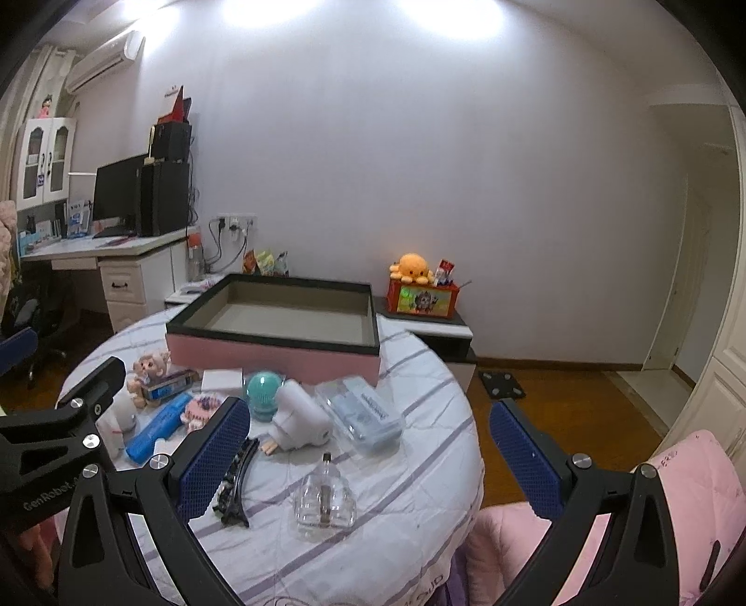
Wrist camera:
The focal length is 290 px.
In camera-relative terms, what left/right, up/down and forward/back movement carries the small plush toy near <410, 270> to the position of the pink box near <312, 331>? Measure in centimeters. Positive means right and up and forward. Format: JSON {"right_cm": -28.7, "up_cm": -24.5, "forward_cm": -85.3}
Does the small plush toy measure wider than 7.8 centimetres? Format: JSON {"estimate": true}
